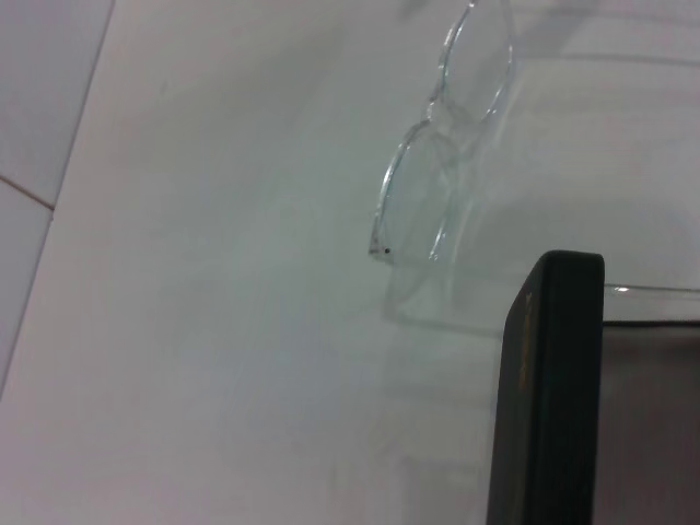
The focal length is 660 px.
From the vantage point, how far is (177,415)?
33.7 cm

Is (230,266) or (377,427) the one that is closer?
(377,427)

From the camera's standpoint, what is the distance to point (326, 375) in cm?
30.4

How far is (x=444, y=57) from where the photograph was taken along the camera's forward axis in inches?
14.01

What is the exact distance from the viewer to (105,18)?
54.5 cm

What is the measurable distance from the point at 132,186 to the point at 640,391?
1.081 feet

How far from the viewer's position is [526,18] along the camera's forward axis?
0.340 m

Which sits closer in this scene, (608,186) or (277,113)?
(608,186)

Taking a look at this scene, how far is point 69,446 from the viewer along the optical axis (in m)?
0.363

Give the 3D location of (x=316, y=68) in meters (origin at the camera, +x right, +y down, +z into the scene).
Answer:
(-0.016, -0.119, 0.404)

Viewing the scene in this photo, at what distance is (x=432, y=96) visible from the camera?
34.7cm

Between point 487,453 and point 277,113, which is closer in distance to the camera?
point 487,453

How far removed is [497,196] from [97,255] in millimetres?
258

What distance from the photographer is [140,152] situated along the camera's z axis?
1.486 feet

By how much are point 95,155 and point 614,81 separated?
34.5 cm

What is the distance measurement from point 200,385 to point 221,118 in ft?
0.585

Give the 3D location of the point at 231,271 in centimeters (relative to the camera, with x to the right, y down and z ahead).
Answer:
(-6.1, 0.3, 36.3)

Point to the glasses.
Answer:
[438,197]
